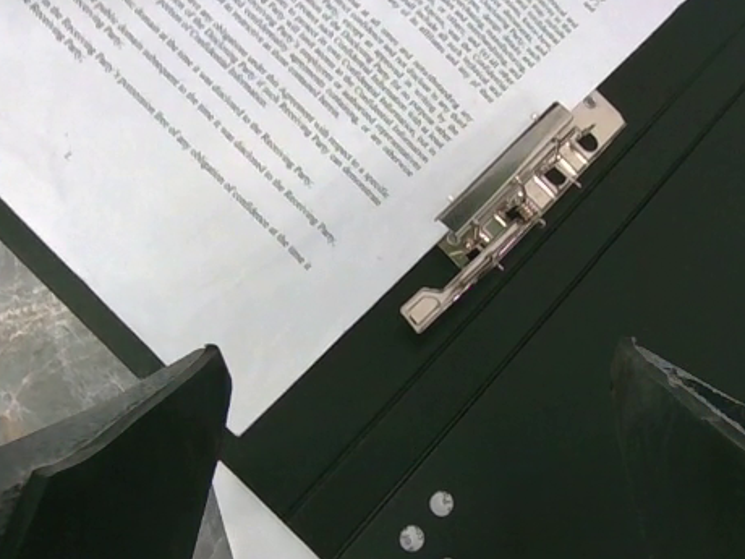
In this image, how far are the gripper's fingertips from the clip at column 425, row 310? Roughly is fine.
9 cm
